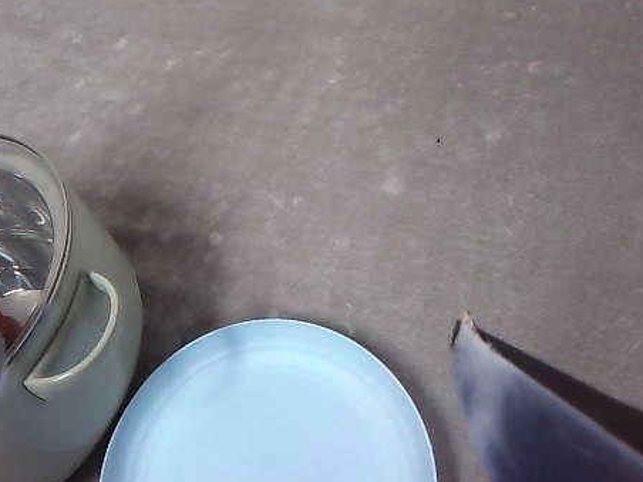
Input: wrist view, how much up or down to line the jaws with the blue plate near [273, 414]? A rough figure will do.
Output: 8 in down
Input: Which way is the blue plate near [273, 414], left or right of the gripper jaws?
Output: right
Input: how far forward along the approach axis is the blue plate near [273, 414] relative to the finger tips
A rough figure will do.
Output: 9 in
